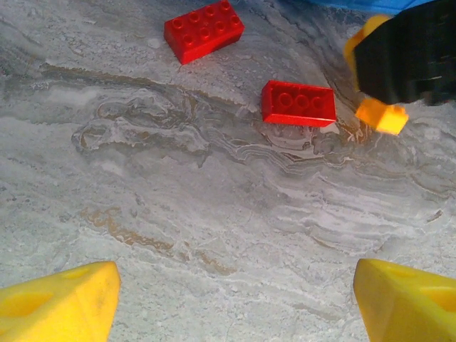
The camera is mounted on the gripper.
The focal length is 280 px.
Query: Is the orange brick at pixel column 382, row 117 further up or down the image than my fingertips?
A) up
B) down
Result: A)
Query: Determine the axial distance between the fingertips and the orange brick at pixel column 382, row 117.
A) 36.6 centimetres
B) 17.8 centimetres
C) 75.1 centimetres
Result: B)
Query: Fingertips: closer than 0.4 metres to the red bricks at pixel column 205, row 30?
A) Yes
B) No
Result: A)
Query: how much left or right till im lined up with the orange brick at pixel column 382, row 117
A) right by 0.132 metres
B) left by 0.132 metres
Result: A)
